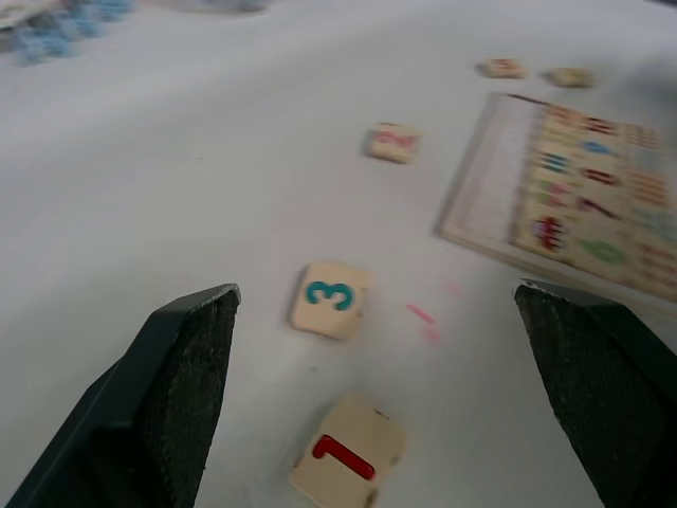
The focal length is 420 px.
(1) Estimate the camera's range to the surface at 432,321. Roughly is fine. Write numbers in words.
Solution: Eighteen centimetres
(2) How much depth separates the surface at 542,298 from the surface at 501,162? Roughly is fine. Write numbers in words.
Solution: Seventeen centimetres
(3) How much further from the lens than the surface at 279,482 is the surface at 355,331? Roughly is fine. Write numbers in words.
Solution: Four centimetres
(4) Would you say the surface at 327,284 is behind the surface at 498,68, depth-wise, from the camera's view?
Solution: No
